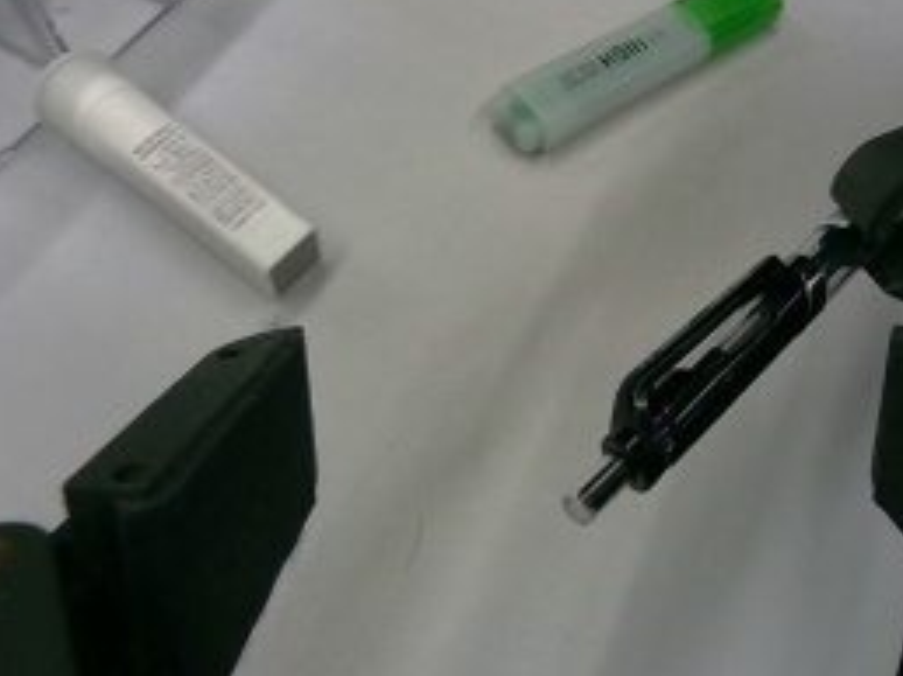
Would the claim 'the green highlighter at (x=621, y=64) sits to the left of the white tube at (x=106, y=113) from the camera's view' be accurate?

No

Trading the positions of the green highlighter at (x=621, y=64) and the white tube at (x=106, y=113), which of them, the green highlighter at (x=621, y=64) or the white tube at (x=106, y=113), moves to the left?

The green highlighter

